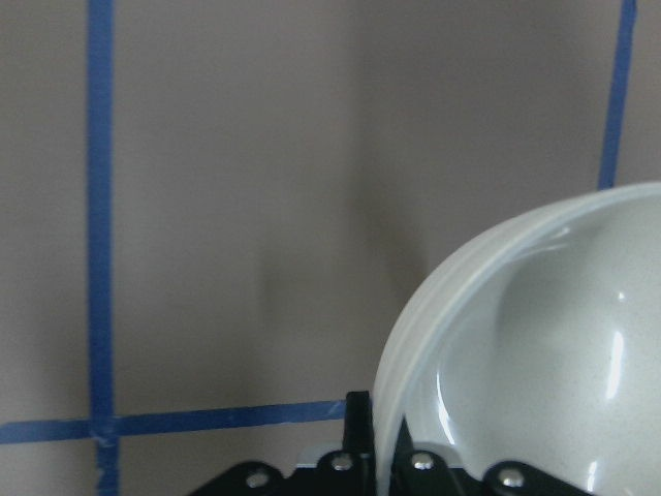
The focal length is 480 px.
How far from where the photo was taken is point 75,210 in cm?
19.9

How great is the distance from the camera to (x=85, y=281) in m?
0.203

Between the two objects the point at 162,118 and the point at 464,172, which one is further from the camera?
the point at 464,172

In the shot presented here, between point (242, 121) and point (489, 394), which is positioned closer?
point (489, 394)

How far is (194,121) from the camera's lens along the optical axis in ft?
0.666

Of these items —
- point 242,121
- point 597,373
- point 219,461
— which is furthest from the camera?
point 219,461

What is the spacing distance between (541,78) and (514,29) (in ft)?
0.087

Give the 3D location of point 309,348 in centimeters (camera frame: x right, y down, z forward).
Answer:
(-1.1, 4.7, 22.8)

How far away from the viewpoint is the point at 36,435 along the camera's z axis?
208mm

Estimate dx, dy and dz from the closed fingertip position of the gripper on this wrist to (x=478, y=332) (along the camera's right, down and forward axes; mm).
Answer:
(44, -26, 24)

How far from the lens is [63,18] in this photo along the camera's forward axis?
7.39 inches

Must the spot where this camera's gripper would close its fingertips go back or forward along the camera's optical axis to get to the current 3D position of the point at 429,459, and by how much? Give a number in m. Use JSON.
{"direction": "back", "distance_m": 0.047}

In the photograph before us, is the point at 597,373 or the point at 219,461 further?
the point at 219,461

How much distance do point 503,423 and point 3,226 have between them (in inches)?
8.46

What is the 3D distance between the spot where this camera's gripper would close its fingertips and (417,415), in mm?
30

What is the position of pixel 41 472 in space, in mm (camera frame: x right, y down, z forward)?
(-129, 99, 211)

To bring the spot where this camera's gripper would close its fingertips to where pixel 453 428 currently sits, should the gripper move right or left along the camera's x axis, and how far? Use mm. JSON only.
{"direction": "right", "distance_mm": 35}

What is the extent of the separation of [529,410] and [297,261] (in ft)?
0.375

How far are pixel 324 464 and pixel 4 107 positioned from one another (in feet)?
0.599

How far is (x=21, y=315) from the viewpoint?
200 mm

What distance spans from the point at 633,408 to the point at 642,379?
12 mm

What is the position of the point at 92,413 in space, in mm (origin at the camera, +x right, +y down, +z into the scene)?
(-107, 73, 212)

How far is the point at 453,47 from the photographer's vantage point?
0.220m

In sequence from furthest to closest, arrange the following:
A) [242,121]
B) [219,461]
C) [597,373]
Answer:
[219,461]
[242,121]
[597,373]

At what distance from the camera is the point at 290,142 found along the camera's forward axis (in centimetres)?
21.2

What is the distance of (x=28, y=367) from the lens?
0.668 ft
